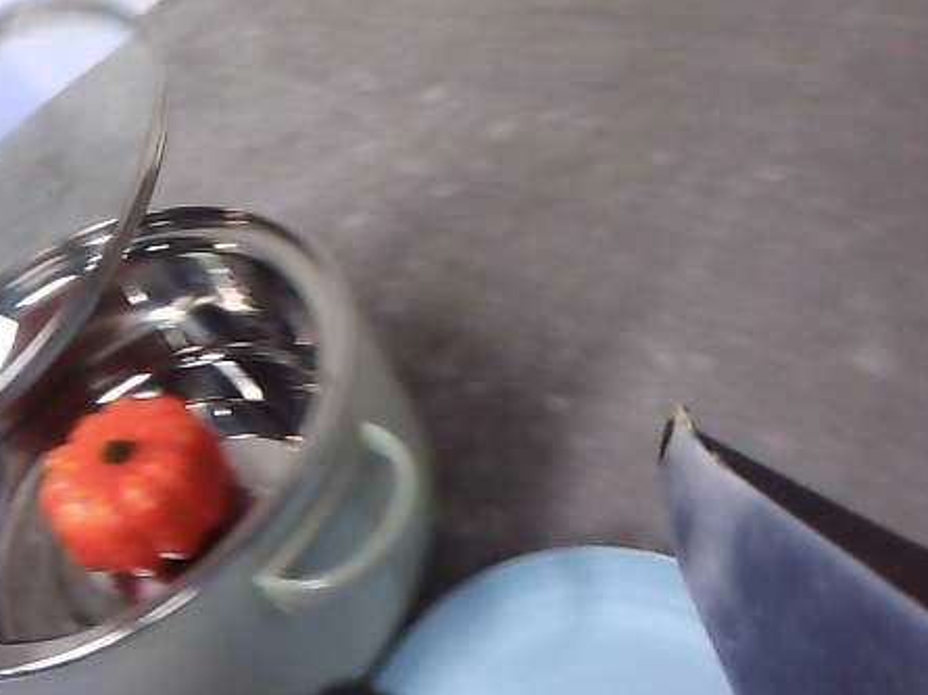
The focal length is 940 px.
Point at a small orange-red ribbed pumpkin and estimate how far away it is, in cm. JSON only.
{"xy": [136, 481], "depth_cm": 39.6}
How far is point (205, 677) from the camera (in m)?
0.334
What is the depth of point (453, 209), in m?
0.613
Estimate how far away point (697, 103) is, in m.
0.606
